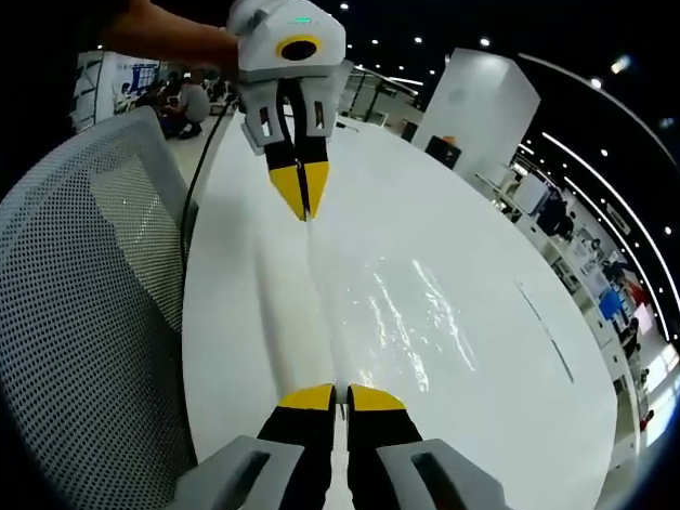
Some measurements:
<question>Work out how far the point at (377,222) is from the point seen at (404,311). Reply in plain English.</question>
<answer>The vector from the point at (377,222) to the point seen at (404,311) has a length of 6.3 inches.</answer>
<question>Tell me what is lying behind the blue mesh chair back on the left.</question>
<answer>The mesh chair back on the left is grey, not blue, and a long white table is next to it.</answer>
<question>What's the z-distance of the point at (251,282) from the camera? Reply in plain English.</question>
<answer>Judging by eye, the point at (251,282) is 7.7 inches from the camera.</answer>
<question>For this photo, is the point at (207,283) or the point seen at (404,311) closer to the camera? Reply in plain English.</question>
<answer>In the comparison between the point at (207,283) and the point seen at (404,311), the closer to the camera is the point at (207,283).</answer>
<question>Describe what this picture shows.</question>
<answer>A wide-angle view shows two grippers with yellow-tipped fingers over a long, shiny white table, with a grey mesh chair on the left and people in a large room in the background.</answer>
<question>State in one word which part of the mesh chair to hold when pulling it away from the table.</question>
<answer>Backrest</answer>
